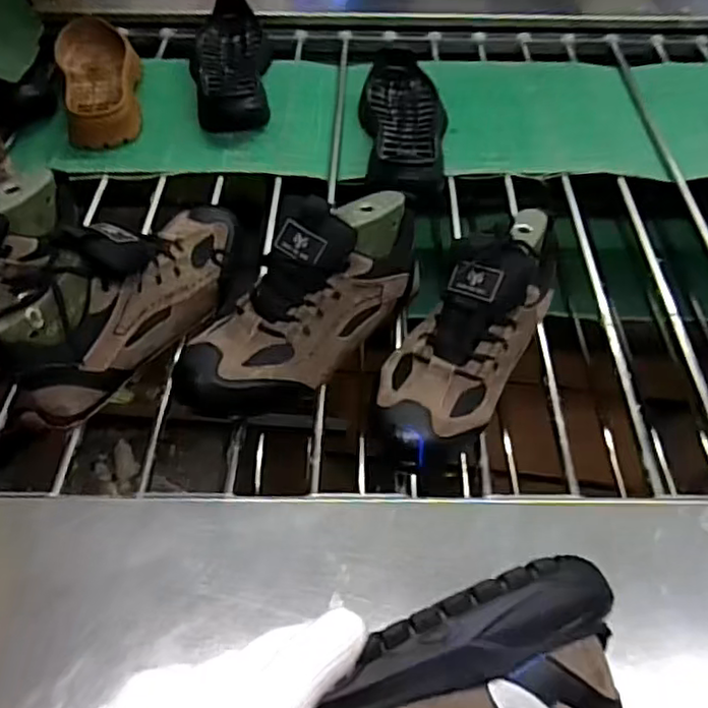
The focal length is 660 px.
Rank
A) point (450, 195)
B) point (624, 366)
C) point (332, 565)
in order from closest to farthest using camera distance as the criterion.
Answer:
point (332, 565) < point (624, 366) < point (450, 195)

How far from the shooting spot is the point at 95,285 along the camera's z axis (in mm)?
547

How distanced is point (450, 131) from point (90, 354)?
553 mm

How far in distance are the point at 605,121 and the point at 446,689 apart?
76.8 cm

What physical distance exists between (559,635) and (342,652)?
0.123 metres

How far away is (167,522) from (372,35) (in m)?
0.846

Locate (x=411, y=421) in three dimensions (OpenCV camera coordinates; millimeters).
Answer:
(44, 52, 505)

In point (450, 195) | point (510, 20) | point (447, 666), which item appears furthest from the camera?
point (510, 20)

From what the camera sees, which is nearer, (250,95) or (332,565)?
(332,565)

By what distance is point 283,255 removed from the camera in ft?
1.805

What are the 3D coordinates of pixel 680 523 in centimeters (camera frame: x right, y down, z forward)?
(23.8, 12.4, 48.0)

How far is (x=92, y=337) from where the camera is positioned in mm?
549

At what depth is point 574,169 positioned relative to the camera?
80.0cm

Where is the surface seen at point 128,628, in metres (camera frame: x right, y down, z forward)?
(-0.148, 0.180, 0.431)

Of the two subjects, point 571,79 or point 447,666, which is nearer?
point 447,666

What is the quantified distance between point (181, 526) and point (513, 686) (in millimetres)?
257

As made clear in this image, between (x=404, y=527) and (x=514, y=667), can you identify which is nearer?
(x=514, y=667)

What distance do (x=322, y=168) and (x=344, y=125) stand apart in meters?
0.093

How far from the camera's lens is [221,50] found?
939 millimetres

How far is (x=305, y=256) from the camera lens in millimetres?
541

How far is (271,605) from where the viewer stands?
1.459 ft

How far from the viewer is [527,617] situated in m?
0.342

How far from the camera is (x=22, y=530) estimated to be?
1.540 ft
